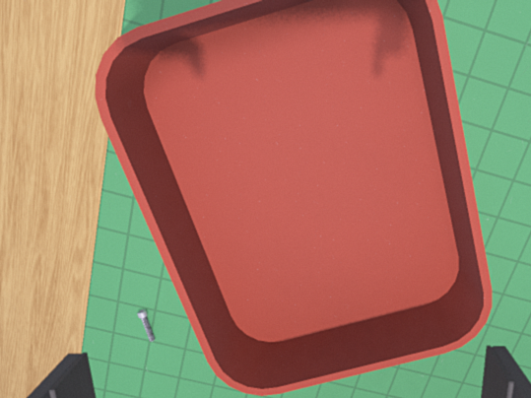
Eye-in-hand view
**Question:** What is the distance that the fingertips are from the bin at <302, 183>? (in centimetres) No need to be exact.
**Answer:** approximately 32 centimeters

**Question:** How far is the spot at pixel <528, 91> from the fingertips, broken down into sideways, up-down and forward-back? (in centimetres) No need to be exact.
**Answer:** right by 19 centimeters, up by 6 centimeters, forward by 32 centimeters

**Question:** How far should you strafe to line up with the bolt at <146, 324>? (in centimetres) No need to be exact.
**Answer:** left by 17 centimeters

